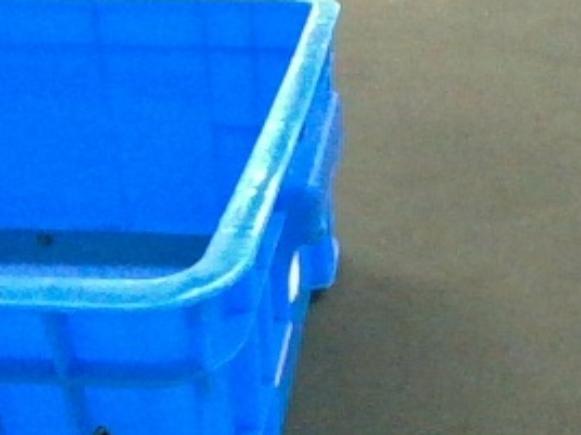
Between point (x=276, y=390) and point (x=573, y=163), the more distant from the lens is point (x=573, y=163).
Seen from the camera, point (x=178, y=358) lies at a depth of 24.8 cm.
Straight-line distance, point (x=178, y=358) to point (x=573, y=163): 55.4 cm.
Point (x=289, y=321) appears at a camera distance of 35.0 cm.
The z-distance from the camera to point (x=120, y=427) is 25.8 cm.
